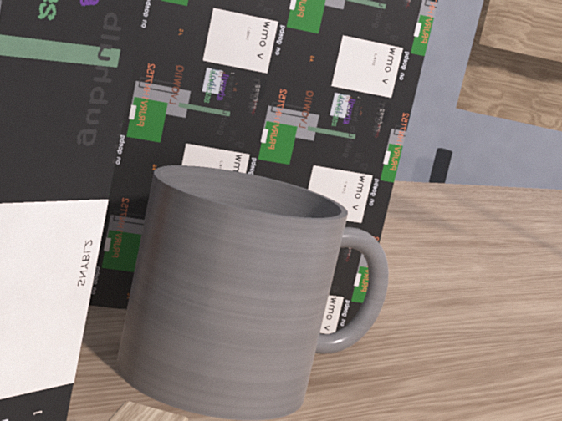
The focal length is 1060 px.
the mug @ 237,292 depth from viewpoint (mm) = 455
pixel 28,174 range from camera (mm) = 318
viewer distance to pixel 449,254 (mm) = 922
